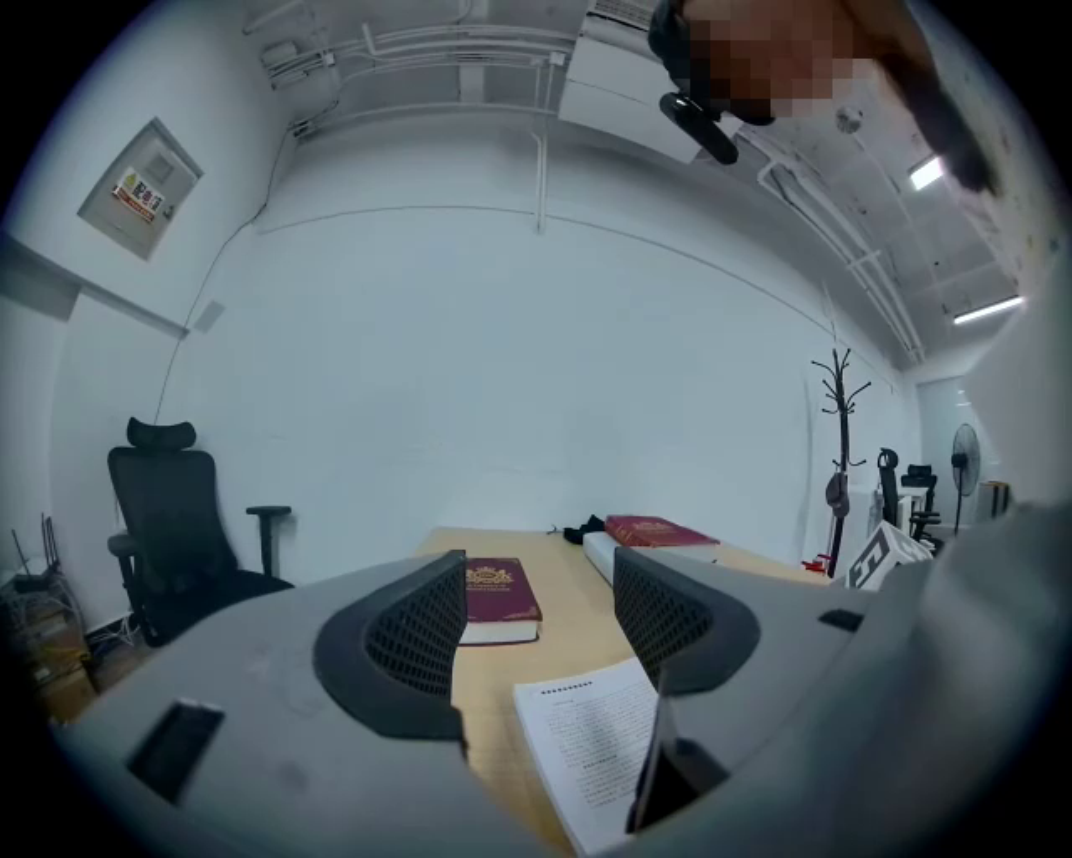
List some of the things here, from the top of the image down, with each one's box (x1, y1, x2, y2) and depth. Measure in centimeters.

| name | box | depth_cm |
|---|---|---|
| dark red book | [605, 516, 719, 548] | 55.0 |
| dark red book | [461, 558, 543, 645] | 32.9 |

